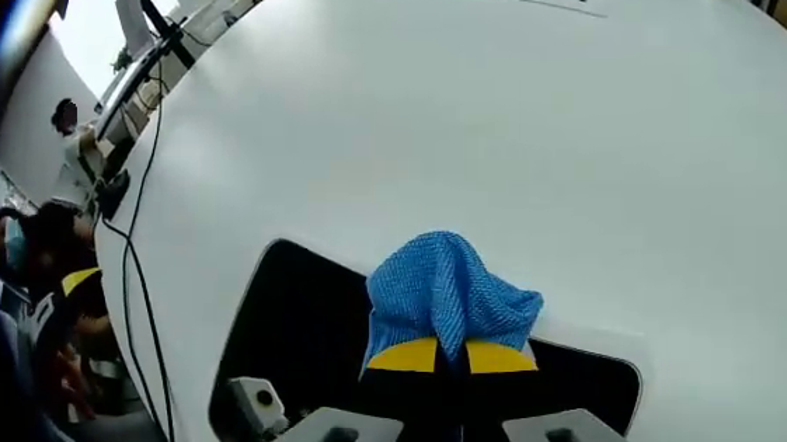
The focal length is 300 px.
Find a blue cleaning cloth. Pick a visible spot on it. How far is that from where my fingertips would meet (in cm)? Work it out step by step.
Where the fingertips would meet: pixel (460, 329), depth: about 12.8 cm
Blue cleaning cloth: pixel (434, 288), depth: about 11.1 cm
Forward = object depth - fingertip depth = 11.1 - 12.8 = -1.7 cm
Right of the fingertips: about -1.2 cm
Down from the fingertips: about -2.5 cm
Distance = sqrt(forward^2 + right^2 + down^2) = sqrt((-1.7)^2 + (-1.2)^2 + (-2.5)^2) = 3.3 cm
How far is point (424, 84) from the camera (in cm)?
21.3
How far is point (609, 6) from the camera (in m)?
0.252
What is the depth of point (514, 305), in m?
0.109
